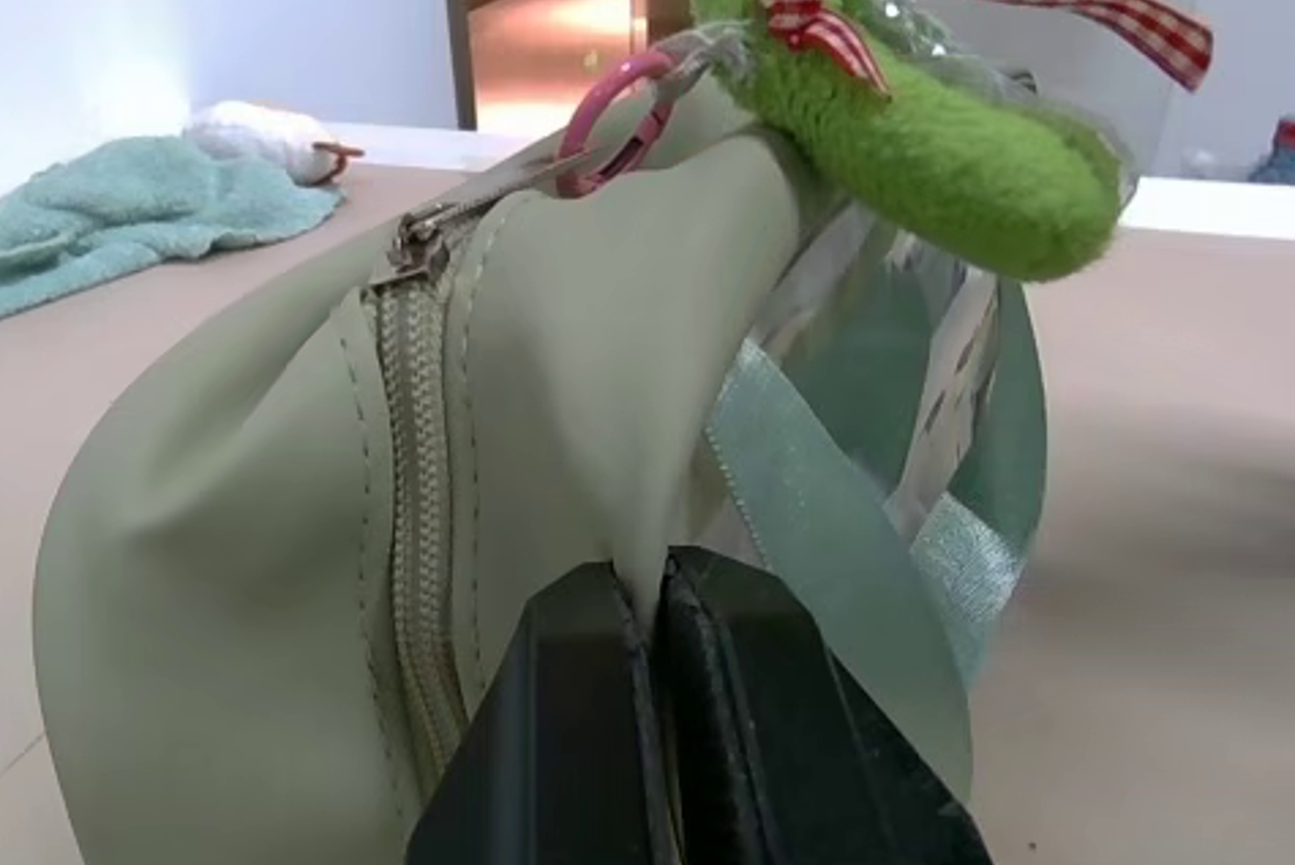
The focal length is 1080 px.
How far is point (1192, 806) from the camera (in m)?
0.243
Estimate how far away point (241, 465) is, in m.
0.121
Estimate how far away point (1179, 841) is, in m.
0.234
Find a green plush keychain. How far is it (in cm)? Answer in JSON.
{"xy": [1012, 186], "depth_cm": 12.5}
